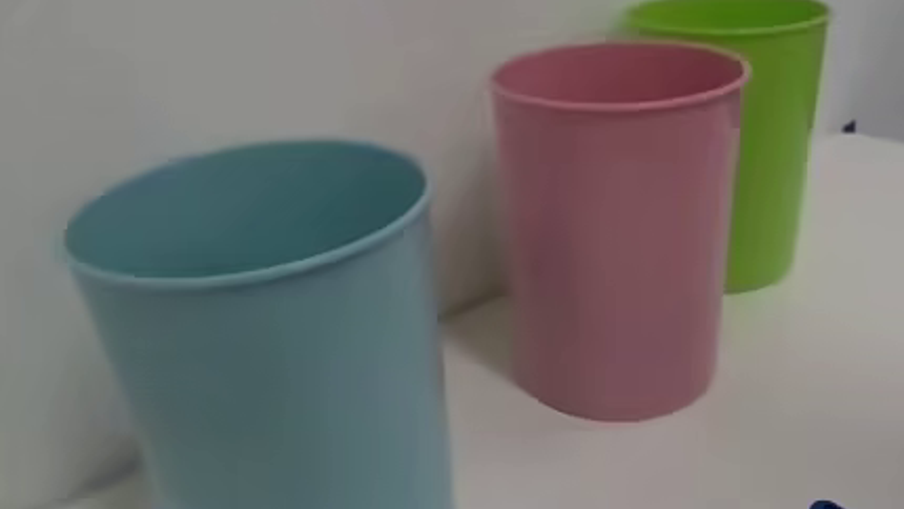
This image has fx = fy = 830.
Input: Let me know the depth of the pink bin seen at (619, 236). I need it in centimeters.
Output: about 49.6 cm
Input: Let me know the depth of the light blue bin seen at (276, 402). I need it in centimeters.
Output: about 33.0 cm
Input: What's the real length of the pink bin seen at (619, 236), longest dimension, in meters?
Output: about 0.268 m
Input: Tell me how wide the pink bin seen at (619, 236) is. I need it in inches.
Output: about 5.6 in
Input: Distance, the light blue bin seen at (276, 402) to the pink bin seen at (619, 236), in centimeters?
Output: about 24.4 cm
